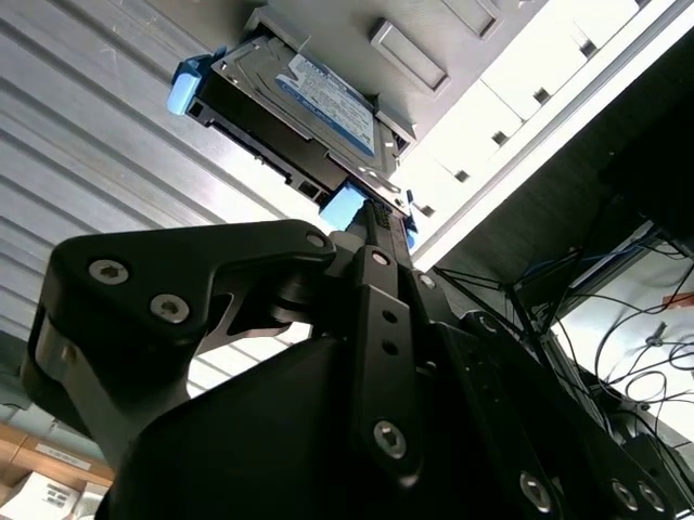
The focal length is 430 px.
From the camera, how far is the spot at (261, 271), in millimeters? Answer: 99
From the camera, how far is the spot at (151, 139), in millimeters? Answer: 331
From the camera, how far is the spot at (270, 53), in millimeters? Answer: 220
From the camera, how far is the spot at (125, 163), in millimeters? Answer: 342
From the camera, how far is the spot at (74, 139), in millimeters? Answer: 332
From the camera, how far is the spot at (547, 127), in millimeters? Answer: 319
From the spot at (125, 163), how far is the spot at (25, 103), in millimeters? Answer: 79
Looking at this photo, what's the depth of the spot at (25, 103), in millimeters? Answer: 319
